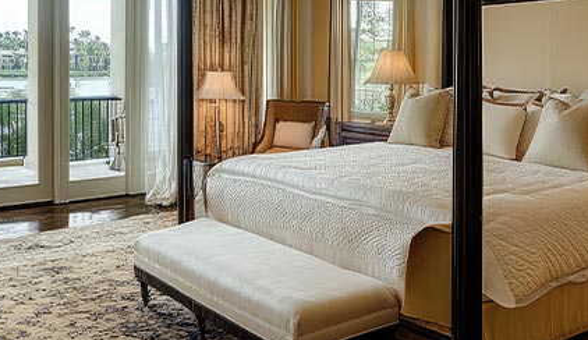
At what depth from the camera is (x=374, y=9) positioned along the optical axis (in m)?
6.87

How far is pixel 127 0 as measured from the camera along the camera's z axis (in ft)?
23.9

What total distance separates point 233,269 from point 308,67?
491cm

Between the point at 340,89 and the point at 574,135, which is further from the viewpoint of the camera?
the point at 340,89

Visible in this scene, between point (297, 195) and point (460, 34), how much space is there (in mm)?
1459

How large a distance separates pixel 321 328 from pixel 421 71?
4116 mm

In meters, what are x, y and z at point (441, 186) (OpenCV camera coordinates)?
(0.73, 0.08, 3.71)

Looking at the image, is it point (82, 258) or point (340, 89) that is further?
point (340, 89)

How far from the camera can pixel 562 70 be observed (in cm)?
532

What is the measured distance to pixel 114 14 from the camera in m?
7.22

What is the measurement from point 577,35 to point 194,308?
3400 mm

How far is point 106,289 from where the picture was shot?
4.36 metres

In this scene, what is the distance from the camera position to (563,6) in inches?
209

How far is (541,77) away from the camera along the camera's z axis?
5.44 meters

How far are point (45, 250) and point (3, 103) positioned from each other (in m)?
1.99

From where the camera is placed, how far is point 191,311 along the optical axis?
3576 millimetres

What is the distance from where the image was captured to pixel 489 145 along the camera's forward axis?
16.1 feet

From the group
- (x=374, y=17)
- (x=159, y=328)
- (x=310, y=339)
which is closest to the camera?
(x=310, y=339)

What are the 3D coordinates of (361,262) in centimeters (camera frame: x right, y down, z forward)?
(31, 43, 339)

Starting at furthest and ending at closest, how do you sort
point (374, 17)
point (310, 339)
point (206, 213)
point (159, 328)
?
point (374, 17), point (206, 213), point (159, 328), point (310, 339)

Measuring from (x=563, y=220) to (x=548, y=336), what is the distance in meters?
0.54

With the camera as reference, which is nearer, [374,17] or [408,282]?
[408,282]

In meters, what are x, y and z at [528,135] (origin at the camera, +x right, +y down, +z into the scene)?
(1.50, -0.22, 4.87)
